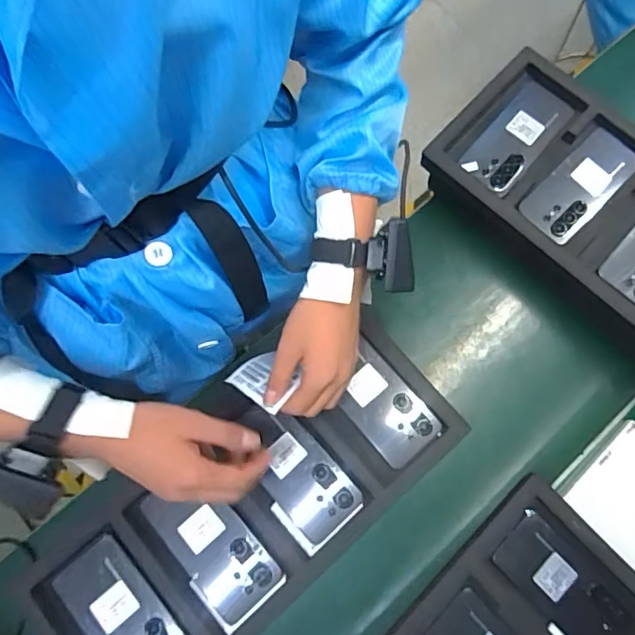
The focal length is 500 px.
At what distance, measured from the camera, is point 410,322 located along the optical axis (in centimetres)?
65.9

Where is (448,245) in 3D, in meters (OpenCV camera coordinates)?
(0.186, -0.100, 0.676)

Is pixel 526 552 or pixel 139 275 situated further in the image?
pixel 526 552

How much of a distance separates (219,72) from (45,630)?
23.82 inches

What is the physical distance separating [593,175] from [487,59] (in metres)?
1.559

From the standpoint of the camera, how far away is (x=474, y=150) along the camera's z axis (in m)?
0.626

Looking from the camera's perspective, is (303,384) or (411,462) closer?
(303,384)

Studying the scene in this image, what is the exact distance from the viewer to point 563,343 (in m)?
0.623

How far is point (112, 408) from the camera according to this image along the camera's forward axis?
47.9cm

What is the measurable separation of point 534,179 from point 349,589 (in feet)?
1.857

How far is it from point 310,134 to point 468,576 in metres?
0.505

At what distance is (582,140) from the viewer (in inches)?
24.00

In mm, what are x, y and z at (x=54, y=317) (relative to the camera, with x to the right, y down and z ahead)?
(-220, 0, 483)

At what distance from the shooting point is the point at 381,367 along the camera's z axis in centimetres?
60.6

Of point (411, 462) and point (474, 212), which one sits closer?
point (411, 462)

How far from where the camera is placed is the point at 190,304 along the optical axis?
0.488 meters

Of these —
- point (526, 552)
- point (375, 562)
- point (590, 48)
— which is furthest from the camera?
point (590, 48)

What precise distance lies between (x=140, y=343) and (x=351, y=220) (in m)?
0.232

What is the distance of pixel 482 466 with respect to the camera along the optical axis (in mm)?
611

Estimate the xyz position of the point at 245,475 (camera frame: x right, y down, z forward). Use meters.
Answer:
(-0.063, 0.151, 0.502)

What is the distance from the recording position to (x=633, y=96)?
30.44 inches

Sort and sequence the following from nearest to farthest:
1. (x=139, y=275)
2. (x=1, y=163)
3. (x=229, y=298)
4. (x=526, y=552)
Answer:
1. (x=1, y=163)
2. (x=139, y=275)
3. (x=229, y=298)
4. (x=526, y=552)

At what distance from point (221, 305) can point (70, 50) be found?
29.3 cm
